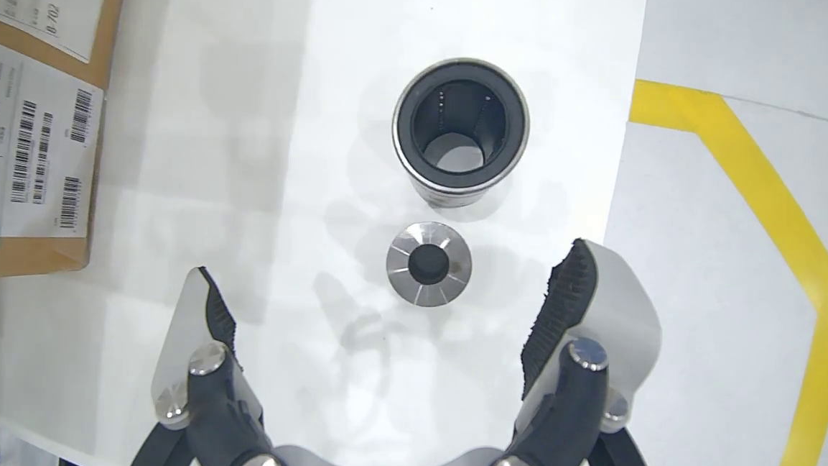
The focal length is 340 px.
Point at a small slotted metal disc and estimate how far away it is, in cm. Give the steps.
Pixel: (429, 259)
Opposite edges: (386, 264), (471, 264)
Apparent size = 471 − 386 = 85 px
Real size ≈ 3.7 cm
Distance = focal length × real size ÷ apparent size = 340 × 3.7 ÷ 85 = 14.8 cm
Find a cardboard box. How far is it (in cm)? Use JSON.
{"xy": [64, 16], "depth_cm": 17.8}
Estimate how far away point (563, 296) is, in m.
0.09
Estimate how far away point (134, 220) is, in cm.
22.3
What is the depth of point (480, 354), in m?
0.20
